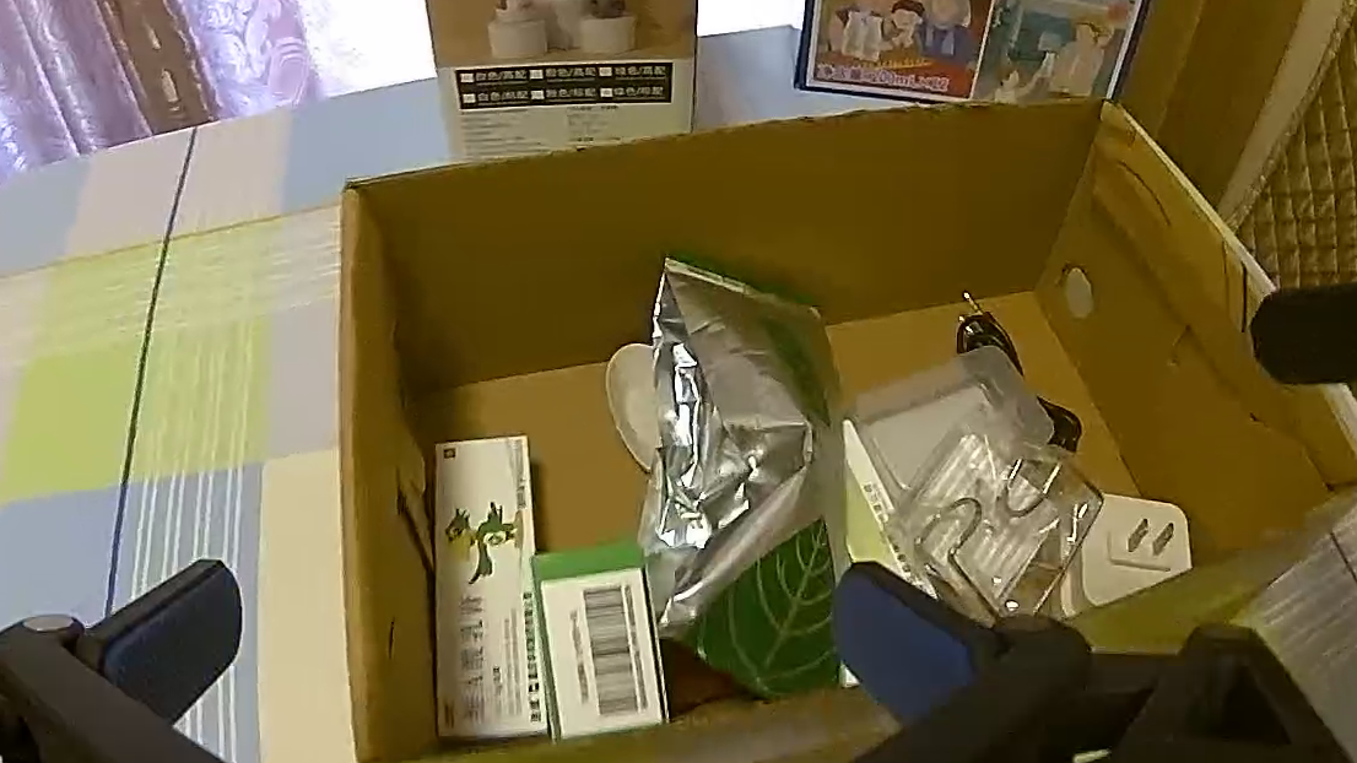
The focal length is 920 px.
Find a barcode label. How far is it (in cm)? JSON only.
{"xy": [600, 648], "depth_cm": 22.1}
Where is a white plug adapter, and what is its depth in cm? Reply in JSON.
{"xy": [1135, 541], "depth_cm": 30.4}
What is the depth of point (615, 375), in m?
0.396
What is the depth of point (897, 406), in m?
0.365
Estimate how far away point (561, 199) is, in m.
0.342
